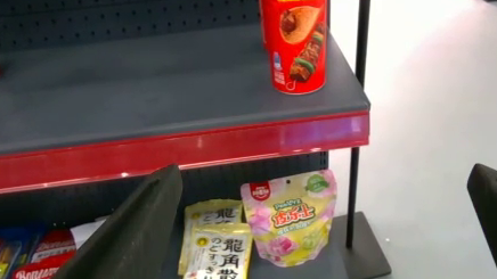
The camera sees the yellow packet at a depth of 0.802 metres.
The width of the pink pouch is 0.164 metres.
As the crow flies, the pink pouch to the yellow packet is 0.198 metres.
